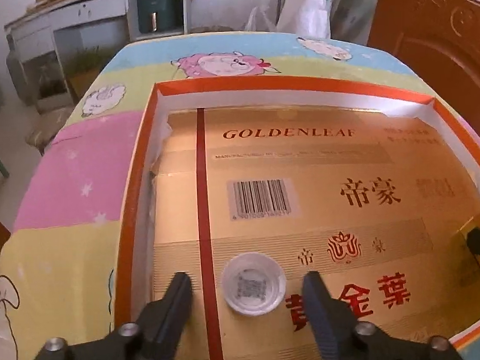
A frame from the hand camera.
(1) Ignore everything else; how wide is the white bottle cap in inches?
Solution: 1.2
(2) How far off is the white bottle cap from whoever took this picture in inches?
Solution: 4.9
